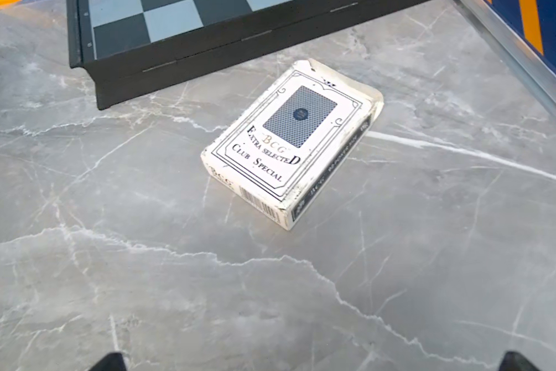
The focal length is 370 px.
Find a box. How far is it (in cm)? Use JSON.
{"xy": [276, 155], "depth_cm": 21.5}
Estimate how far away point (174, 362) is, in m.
0.174
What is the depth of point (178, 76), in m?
0.274
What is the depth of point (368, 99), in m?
0.237
